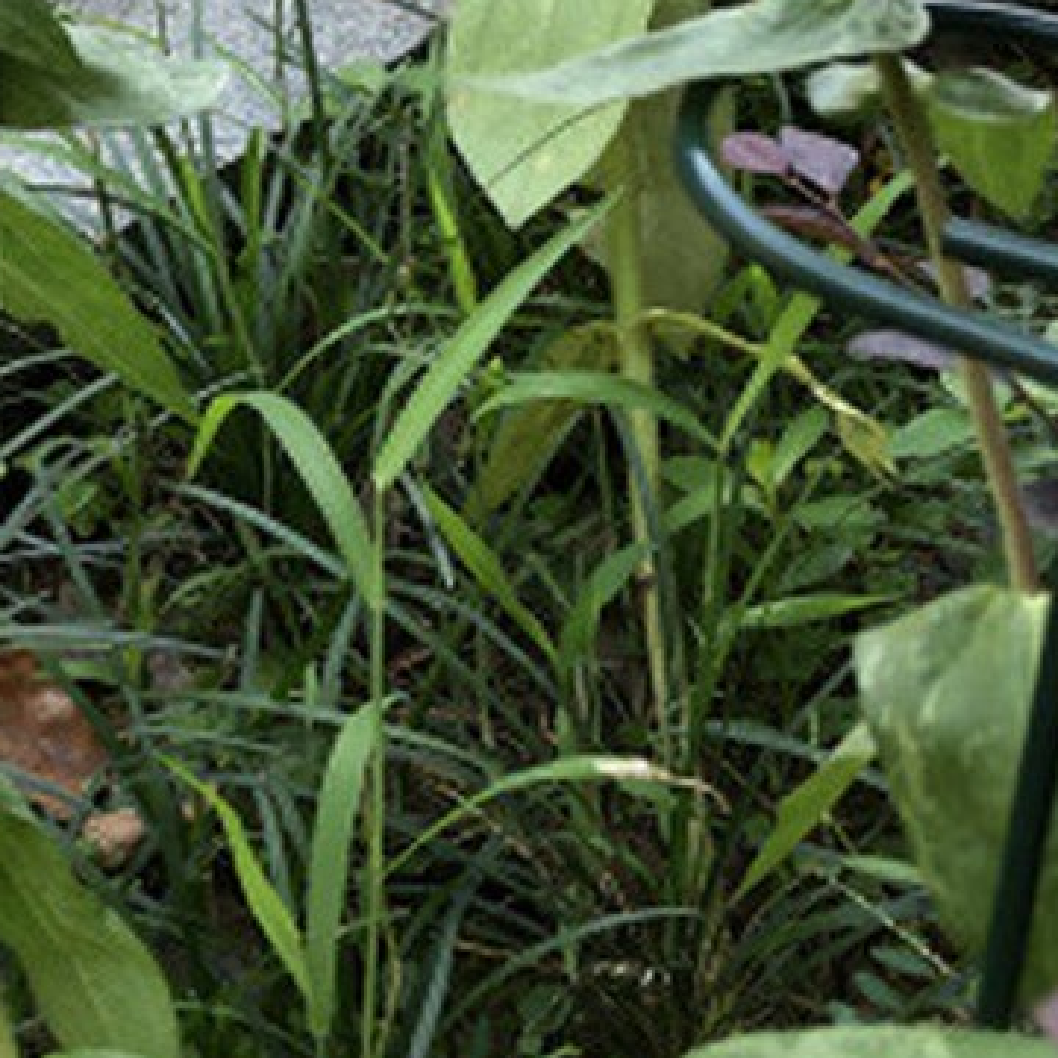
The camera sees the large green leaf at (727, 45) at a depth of 66.6 cm.
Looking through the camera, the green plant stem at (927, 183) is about 71.1 cm away.
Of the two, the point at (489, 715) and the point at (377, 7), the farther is the point at (377, 7).
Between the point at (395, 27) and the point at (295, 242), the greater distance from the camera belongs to the point at (395, 27).
